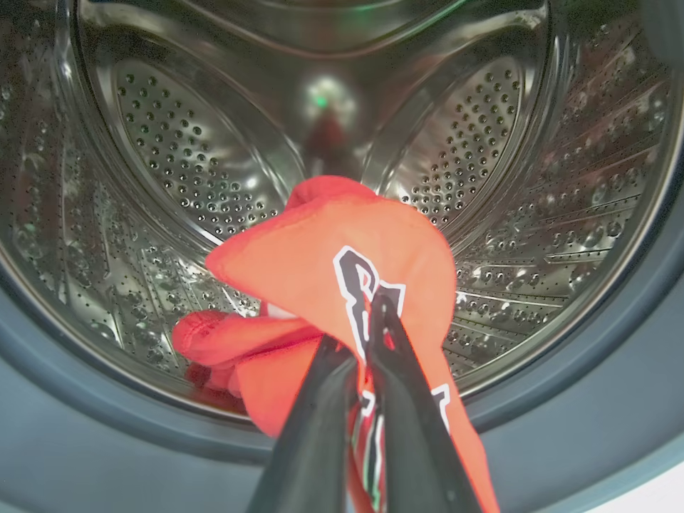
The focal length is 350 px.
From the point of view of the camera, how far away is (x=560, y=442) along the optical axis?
19.0cm

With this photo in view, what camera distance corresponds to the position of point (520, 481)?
19.2 cm

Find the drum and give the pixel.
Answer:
[192, 143]

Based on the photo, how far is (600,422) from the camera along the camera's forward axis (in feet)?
0.584

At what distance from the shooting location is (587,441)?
17.9cm

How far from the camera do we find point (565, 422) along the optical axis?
19.5 cm

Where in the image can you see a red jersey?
[327,249]

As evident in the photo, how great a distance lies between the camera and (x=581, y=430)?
184mm

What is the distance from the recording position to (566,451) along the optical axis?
0.185 meters

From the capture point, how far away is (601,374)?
189 millimetres
